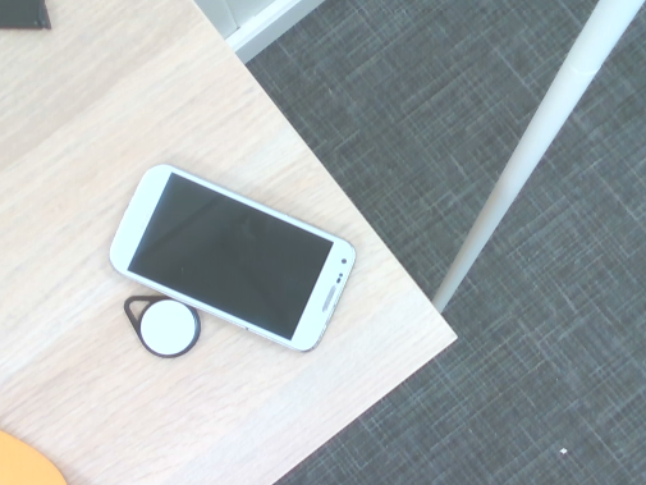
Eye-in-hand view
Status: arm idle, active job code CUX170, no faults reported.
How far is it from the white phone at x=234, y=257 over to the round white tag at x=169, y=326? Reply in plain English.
It comes to 5 cm.
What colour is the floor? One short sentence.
The floor is dark grey.
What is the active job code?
CUX170
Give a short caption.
Phone and round tag on a wooden table
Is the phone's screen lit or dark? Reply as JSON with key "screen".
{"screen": "dark"}
